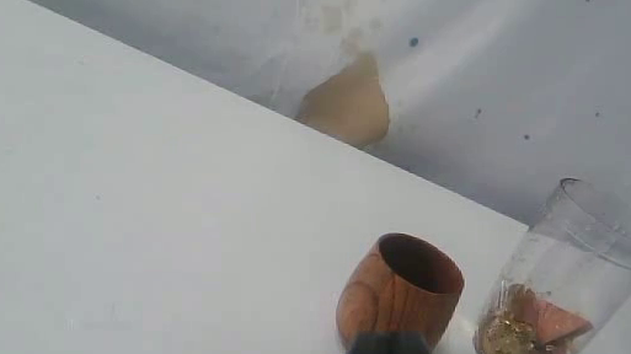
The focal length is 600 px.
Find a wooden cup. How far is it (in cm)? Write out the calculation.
Location: (402, 288)
Opposite edges: (348, 279), (448, 322)
Size in pixels = √((448 - 348)² + (322 - 279)²) = 109 px
Actual size ≈ 7.0 cm
Depth = focal length · actual size / size in pixels = 600 · 7.0 / 109 = 38.5 cm
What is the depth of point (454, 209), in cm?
72.2
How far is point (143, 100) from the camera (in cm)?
60.8
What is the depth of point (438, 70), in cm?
73.8
